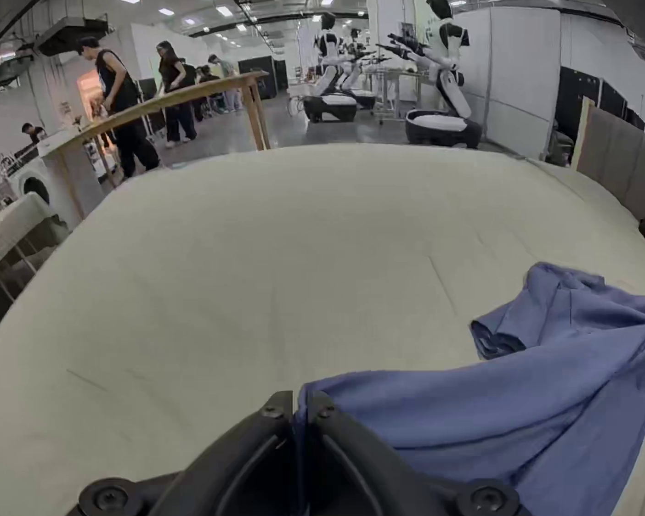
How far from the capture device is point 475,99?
102.47 inches

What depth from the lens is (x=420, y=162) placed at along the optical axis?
0.699 metres

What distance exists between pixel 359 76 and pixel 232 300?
189.37 inches

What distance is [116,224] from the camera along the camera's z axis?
53.6 centimetres

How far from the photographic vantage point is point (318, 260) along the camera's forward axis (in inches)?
14.54

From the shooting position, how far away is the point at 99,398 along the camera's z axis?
0.648 ft

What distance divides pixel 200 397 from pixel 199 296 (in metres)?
0.148

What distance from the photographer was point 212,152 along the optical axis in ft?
8.937

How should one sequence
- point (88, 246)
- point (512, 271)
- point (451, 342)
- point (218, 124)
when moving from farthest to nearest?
point (218, 124) > point (88, 246) > point (512, 271) > point (451, 342)

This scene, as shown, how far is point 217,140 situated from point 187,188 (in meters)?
3.159

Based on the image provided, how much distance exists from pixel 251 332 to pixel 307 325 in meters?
0.064

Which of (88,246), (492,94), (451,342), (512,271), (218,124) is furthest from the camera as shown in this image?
(218,124)

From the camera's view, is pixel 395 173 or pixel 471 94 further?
pixel 471 94

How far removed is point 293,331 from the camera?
0.911 feet

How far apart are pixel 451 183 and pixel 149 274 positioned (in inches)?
26.47

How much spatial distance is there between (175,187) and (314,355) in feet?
2.159

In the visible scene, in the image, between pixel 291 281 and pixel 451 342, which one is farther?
pixel 291 281

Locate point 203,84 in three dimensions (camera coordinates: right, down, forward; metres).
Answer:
(-0.657, -1.030, 1.203)

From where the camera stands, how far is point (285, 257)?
0.379 m

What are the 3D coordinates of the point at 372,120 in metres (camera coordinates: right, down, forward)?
(0.719, -1.896, 3.283)

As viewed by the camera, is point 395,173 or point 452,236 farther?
point 395,173

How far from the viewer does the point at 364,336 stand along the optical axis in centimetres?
26.9

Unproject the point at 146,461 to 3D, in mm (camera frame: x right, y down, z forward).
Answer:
(-163, 191, 155)
